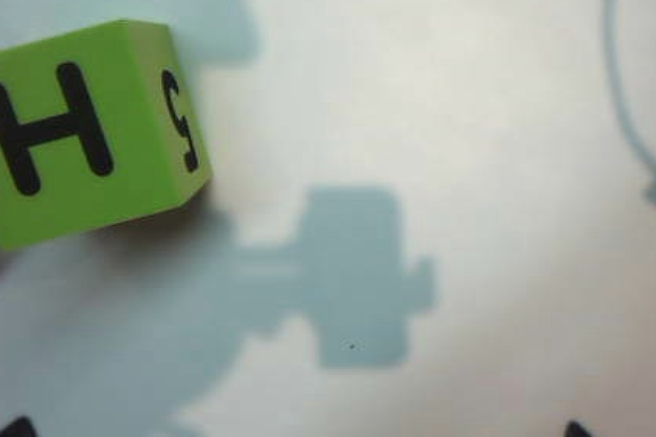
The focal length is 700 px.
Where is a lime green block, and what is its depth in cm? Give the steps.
Pixel: (78, 121)
Edges: (51, 37), (103, 225)
Size in pixels = sqrt((103 - 51)^2 + (225 - 37)^2) = 195 px
Physical size ≈ 5.1 cm
Distance from the camera = focal length * physical size / size in pixels = 700 * 5.1 / 195 = 18.3 cm
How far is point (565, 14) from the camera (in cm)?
23.5
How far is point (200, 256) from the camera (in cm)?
24.2
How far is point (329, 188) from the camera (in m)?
0.241
